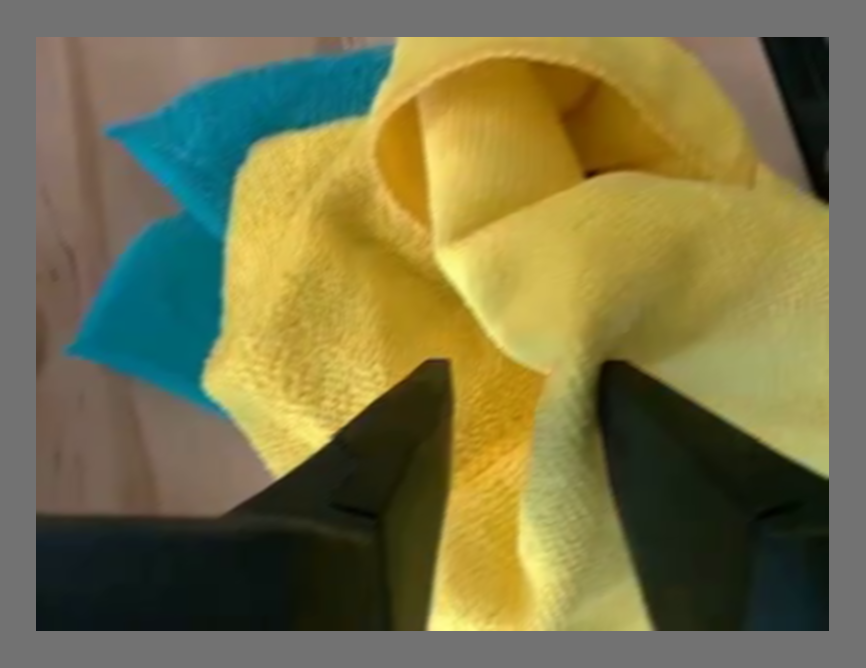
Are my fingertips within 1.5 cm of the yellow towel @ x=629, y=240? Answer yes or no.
No
